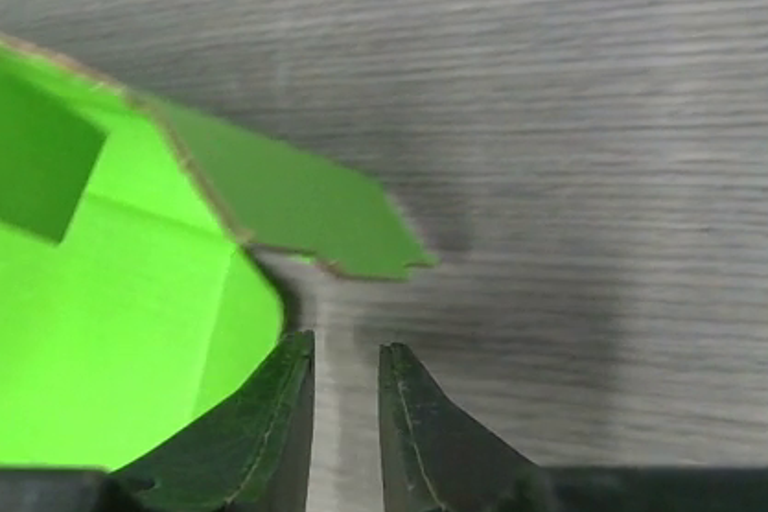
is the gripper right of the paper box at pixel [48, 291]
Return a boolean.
true
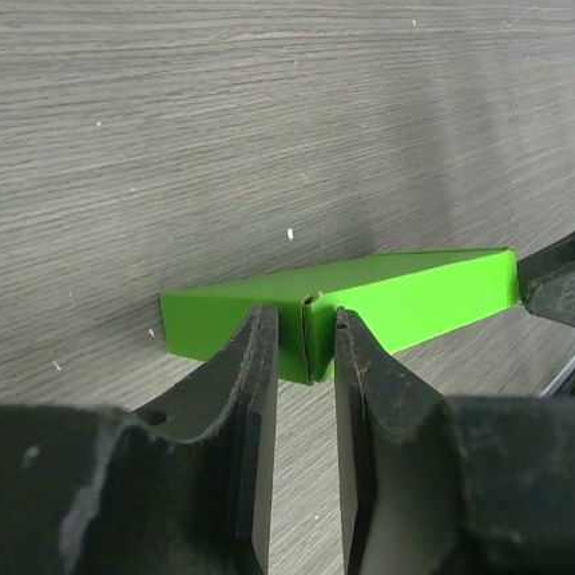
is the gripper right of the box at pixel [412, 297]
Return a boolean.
false
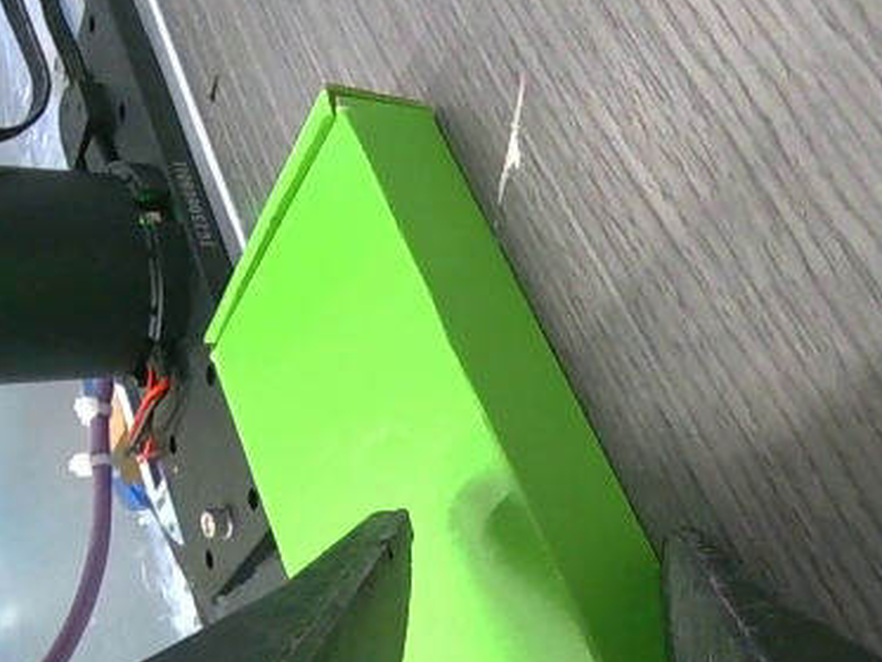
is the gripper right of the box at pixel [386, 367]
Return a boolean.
true
